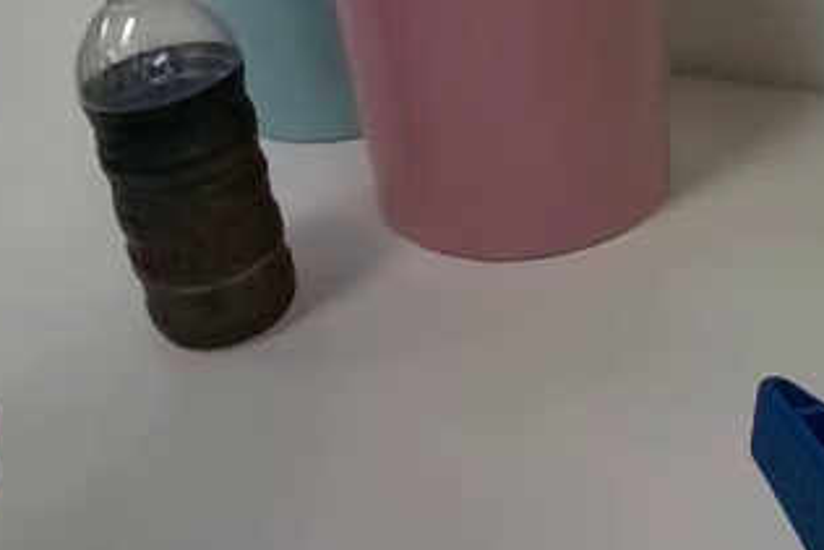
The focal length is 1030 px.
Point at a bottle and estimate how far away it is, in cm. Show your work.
Location: (168, 102)
Edges: (101, 155), (250, 109)
Size in the image = √((250 − 101)² + (155 − 109)²) = 156 px
Physical size ≈ 6.3 cm
Distance = focal length × physical size ÷ size in the image = 1030 × 6.3 ÷ 156 = 41.6 cm
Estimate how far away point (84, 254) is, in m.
0.55
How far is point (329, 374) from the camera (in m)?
0.42
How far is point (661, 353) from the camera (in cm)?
39.7
